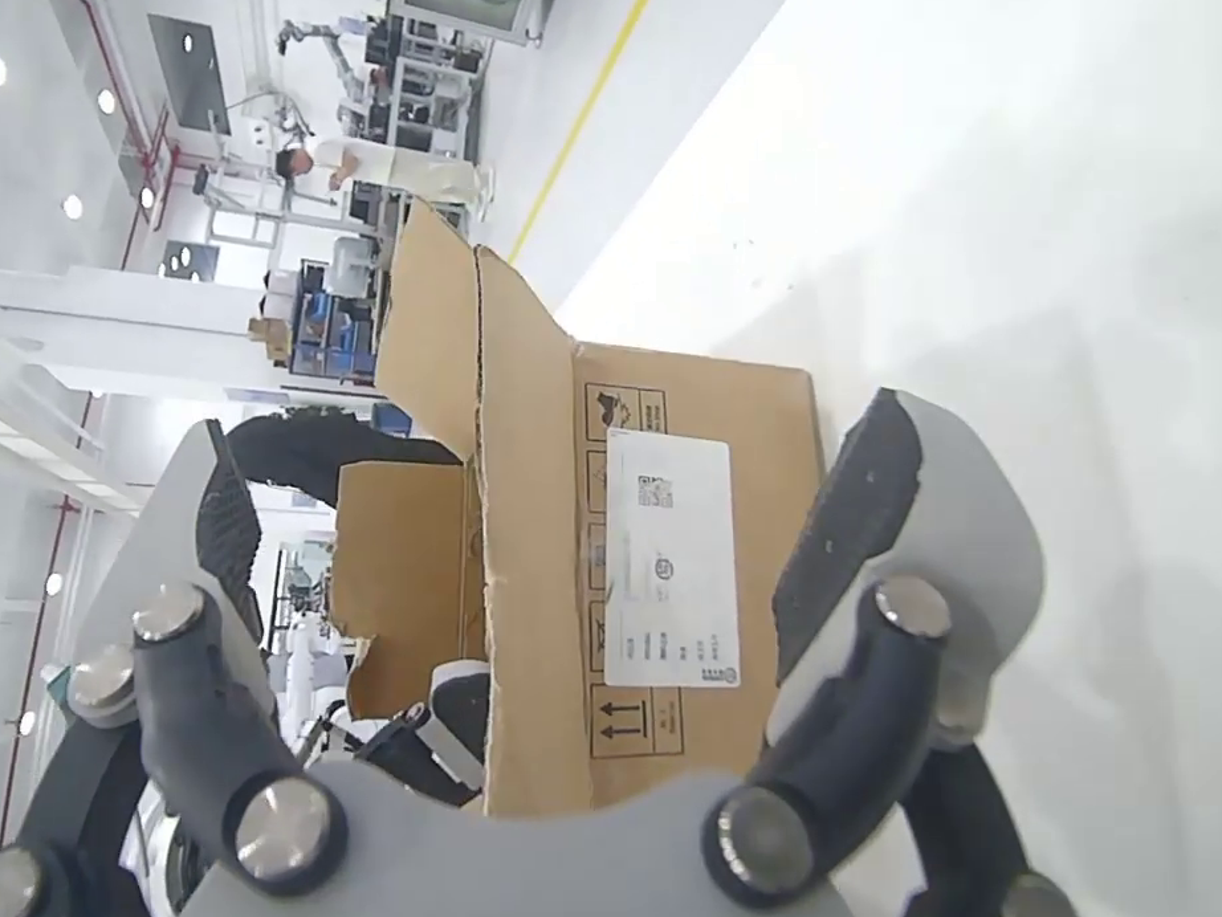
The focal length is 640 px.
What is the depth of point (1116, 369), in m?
0.225
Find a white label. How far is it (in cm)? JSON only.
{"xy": [672, 615], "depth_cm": 29.8}
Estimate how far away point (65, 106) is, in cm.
704.6
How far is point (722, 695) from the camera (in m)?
0.295
